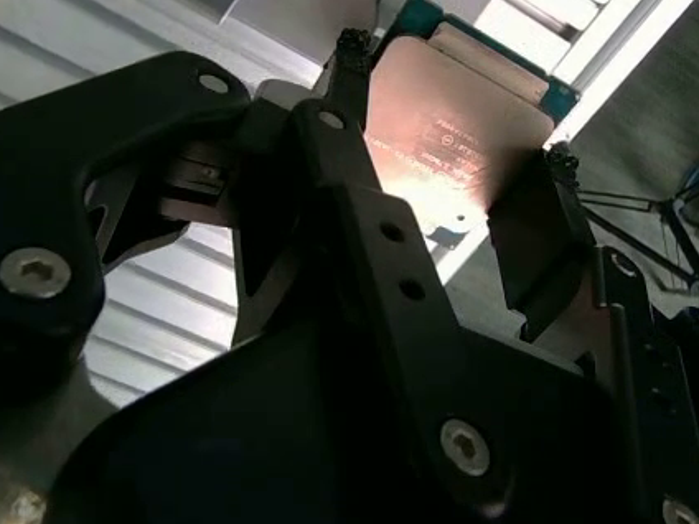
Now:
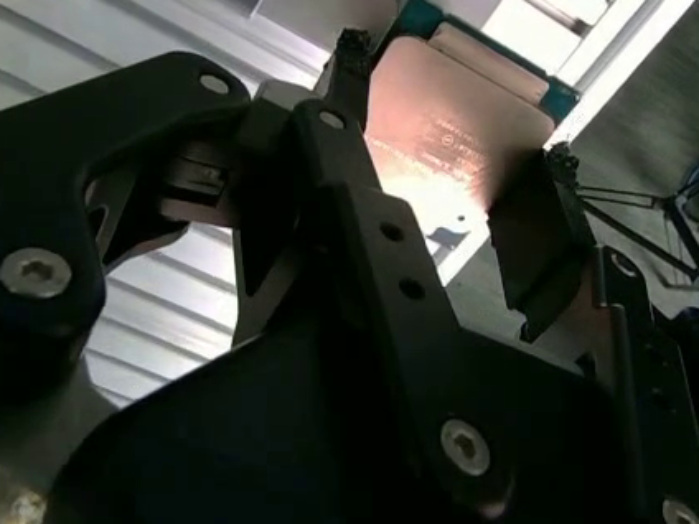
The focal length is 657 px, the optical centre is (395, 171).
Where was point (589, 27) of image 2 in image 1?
[579, 32]
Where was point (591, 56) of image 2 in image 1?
[584, 58]
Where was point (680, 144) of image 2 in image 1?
[677, 147]
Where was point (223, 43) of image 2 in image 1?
[197, 48]
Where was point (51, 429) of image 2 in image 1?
on the gripper
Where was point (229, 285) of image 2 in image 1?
[209, 298]
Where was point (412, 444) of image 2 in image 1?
on the gripper
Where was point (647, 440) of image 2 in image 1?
on the gripper
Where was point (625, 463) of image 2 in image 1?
on the gripper
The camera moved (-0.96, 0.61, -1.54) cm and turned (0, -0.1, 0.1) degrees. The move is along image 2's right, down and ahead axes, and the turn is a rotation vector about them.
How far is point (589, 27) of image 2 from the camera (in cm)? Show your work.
Same point in image 1: (579, 32)
Lens distortion: small
Without the rotation = (579, 32) rotated by (0, 0.1, -0.1) degrees = (580, 32)
Disparity in x = 580 - 589 = -9 px, too small to triangulate
Depth by eye ~ 35.7 cm
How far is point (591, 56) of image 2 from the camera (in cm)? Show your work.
Same point in image 1: (584, 58)
Lens distortion: small
Without the rotation = (584, 58) rotated by (0, 0.1, -0.1) degrees = (585, 58)
Disparity in x = 585 - 591 = -6 px, too small to triangulate
Depth by eye ~ 36.5 cm
